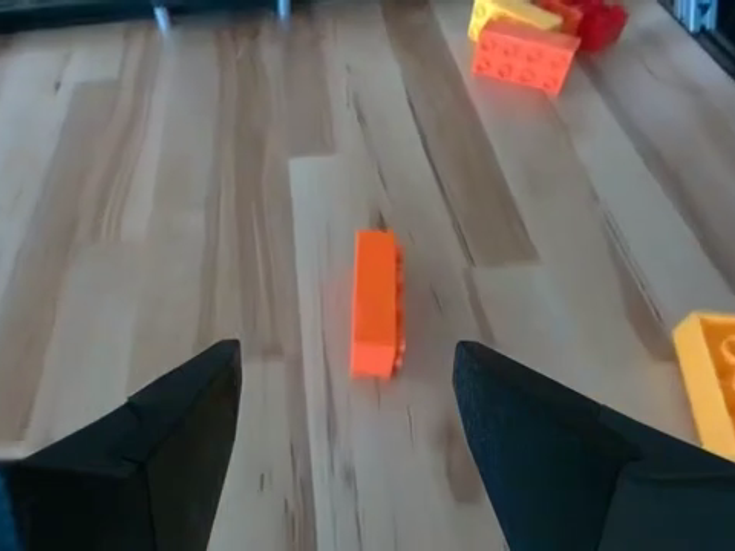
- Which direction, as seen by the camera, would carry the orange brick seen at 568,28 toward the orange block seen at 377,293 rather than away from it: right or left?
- left
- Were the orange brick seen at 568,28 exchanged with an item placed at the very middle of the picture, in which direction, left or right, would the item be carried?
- right
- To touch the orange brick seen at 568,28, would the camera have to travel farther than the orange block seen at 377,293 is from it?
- yes
